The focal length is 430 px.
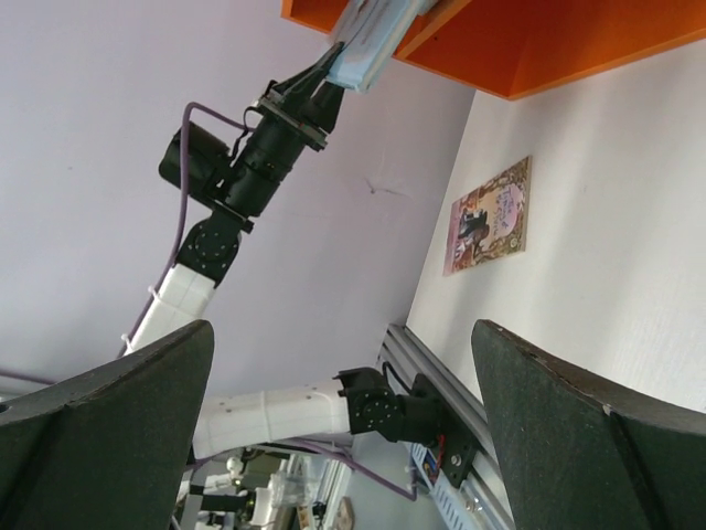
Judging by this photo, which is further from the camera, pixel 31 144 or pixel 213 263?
pixel 31 144

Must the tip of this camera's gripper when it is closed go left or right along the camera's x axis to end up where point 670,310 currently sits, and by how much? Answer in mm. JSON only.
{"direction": "right", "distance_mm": 248}

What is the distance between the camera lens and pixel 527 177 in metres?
0.548

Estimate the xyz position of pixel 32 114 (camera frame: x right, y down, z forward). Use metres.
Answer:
(-0.534, -0.257, 0.712)

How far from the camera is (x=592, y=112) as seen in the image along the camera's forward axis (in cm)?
46.3

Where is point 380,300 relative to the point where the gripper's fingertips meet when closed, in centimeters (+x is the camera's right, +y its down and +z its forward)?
(6.0, 4.6, 74.6)

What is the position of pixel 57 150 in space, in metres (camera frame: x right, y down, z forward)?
(-0.504, -0.201, 0.730)

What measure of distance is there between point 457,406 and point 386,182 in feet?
1.478

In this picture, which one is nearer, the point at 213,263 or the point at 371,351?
the point at 213,263

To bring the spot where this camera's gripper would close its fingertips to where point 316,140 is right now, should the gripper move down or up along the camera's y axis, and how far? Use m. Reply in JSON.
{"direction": "up", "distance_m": 0.155}

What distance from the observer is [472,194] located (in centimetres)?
67.8

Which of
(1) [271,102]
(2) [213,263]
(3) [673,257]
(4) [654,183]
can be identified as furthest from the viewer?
(2) [213,263]

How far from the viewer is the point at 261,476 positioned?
57.88 inches

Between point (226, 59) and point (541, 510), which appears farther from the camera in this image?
point (226, 59)

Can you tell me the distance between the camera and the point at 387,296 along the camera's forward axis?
895mm

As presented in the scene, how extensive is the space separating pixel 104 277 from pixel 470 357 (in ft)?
2.151

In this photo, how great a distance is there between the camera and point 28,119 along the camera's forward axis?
28.07 inches

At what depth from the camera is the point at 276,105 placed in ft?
1.427

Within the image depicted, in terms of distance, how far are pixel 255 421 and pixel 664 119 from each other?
1.740 ft

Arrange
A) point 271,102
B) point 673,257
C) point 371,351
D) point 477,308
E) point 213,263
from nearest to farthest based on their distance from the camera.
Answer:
1. point 673,257
2. point 271,102
3. point 213,263
4. point 477,308
5. point 371,351

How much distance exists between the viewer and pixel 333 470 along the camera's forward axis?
1011 millimetres

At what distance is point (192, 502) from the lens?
84.9cm

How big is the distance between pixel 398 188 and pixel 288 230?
0.757 ft

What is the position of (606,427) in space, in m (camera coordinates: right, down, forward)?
(0.042, 0.027, 0.071)

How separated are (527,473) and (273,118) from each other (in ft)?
1.385

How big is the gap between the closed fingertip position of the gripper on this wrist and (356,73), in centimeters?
27.6

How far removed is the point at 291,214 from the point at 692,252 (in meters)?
0.632
